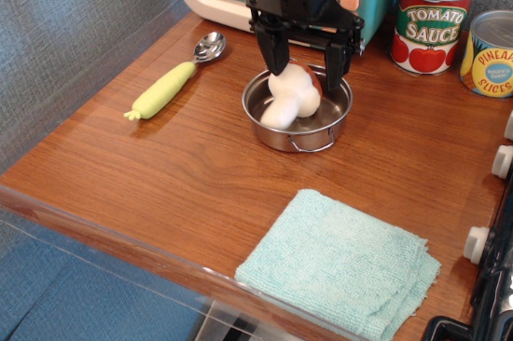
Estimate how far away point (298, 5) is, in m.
0.436
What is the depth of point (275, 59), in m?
0.494
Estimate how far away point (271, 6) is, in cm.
46.2
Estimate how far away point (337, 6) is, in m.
0.454
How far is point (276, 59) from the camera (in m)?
0.496
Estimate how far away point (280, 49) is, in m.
0.497
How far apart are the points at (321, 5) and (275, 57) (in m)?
0.067
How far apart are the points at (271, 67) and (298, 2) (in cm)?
8.0
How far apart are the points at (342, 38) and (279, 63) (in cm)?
7.6
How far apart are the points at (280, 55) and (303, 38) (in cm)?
3.8
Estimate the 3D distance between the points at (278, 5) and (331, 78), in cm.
7.4
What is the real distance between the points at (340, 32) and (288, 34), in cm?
4.7
